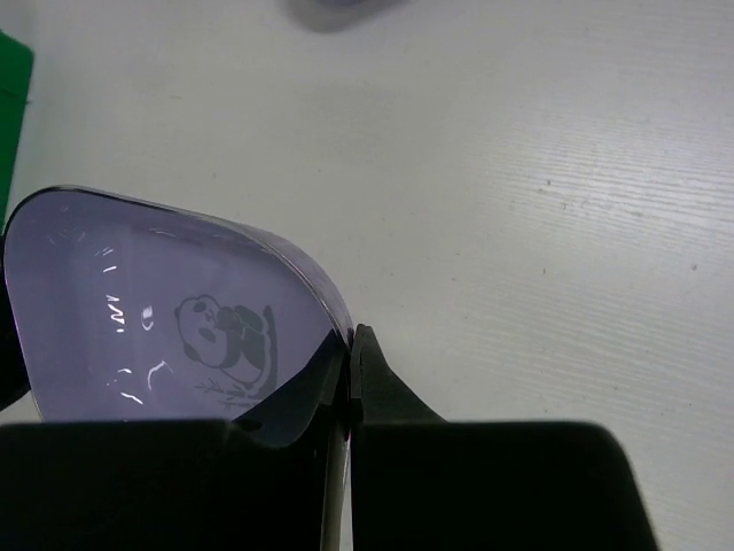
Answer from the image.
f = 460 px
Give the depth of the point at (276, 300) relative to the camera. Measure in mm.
169mm
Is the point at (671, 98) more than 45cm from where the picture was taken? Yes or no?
no
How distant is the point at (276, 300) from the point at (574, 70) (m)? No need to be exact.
0.25m
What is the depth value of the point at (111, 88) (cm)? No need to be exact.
41cm
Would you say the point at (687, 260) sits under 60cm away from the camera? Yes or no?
yes
